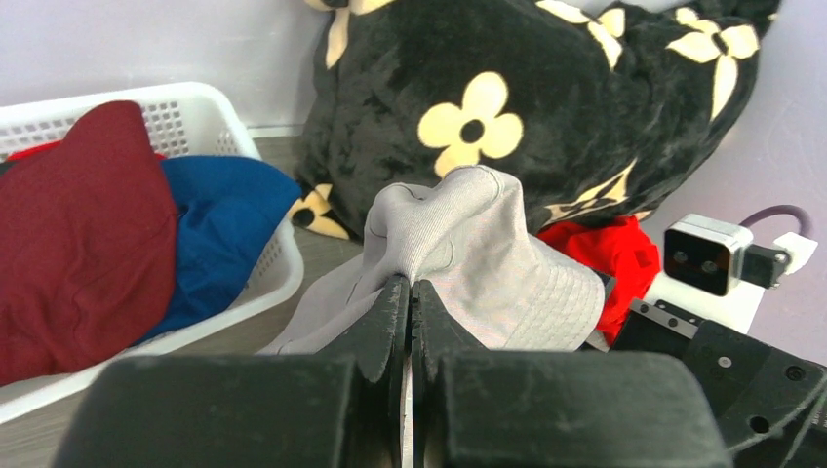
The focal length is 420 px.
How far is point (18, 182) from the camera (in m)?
0.373
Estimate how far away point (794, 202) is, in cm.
59.4
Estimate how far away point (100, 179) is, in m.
0.379
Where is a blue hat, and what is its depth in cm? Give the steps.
Position in the image: (233, 194)
Edge pixels: (213, 314), (232, 156)
Apparent span = sqrt((232 - 213)**2 + (314 - 156)**2) = 159 px
True span ~ 16.5 cm
Distance from the camera = focal length * true span / apparent span = 420 * 16.5 / 159 = 43.6 cm
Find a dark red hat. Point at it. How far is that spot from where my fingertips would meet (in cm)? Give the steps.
Where the fingertips would meet: at (406, 287), depth ~ 14.9 cm
Dark red hat: at (87, 205), depth ~ 37.2 cm
Ahead = object depth - fingertip depth = 37.2 - 14.9 = 22.3 cm
Right of the fingertips ~ -28.8 cm
Down from the fingertips ~ -4.6 cm
Distance = sqrt(ahead**2 + right**2 + down**2) = sqrt(22.3**2 + (-28.8)**2 + (-4.6)**2) = 36.7 cm
